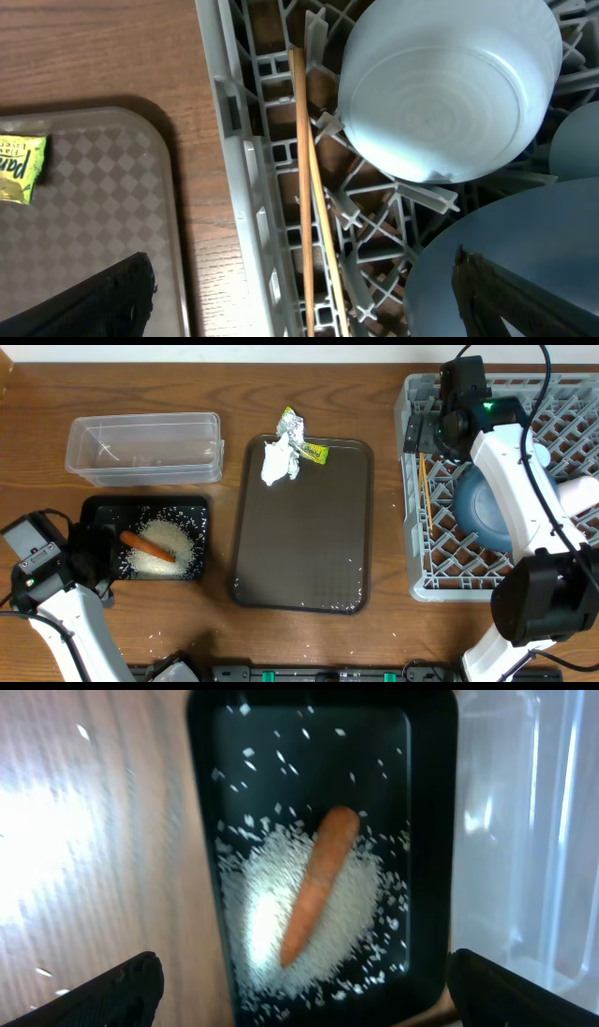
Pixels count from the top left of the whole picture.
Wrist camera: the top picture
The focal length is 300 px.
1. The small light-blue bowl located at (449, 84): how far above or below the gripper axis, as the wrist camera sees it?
0.048 metres up.
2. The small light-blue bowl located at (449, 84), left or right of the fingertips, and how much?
0.071 metres to the right.
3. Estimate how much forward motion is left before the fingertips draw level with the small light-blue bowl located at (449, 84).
About 0.073 metres.
